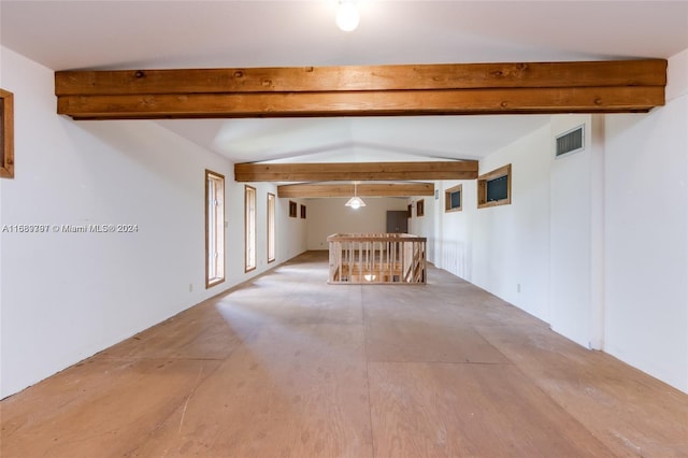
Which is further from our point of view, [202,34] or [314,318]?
[314,318]

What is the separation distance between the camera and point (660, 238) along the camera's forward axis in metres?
2.38

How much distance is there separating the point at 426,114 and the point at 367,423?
2240 mm

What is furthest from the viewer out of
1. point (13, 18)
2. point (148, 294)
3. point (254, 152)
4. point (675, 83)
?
point (254, 152)

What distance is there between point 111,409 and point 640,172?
4.29 m

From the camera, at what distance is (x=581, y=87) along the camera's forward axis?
233 cm

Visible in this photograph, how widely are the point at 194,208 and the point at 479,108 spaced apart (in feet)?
13.2

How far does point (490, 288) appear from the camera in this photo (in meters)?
5.39

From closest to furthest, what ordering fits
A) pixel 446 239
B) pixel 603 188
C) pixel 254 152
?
pixel 603 188
pixel 254 152
pixel 446 239

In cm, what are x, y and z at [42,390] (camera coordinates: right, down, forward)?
(-216, 116, 224)

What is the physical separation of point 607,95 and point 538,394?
224cm

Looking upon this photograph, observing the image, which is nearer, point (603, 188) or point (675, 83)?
point (675, 83)

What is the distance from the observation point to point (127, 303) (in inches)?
128

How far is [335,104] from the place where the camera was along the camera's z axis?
2.41 m

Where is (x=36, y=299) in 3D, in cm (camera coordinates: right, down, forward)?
(-230, 53, 233)

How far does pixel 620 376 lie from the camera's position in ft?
8.02

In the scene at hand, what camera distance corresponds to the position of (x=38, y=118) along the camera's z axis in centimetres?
238

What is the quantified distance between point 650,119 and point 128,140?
4751 mm

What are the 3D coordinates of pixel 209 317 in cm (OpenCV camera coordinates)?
(-172, 113, 400)

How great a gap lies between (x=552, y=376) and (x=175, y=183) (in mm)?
4580

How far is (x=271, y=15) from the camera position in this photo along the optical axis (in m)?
1.92

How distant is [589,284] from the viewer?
9.70ft

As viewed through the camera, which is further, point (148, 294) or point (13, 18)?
point (148, 294)
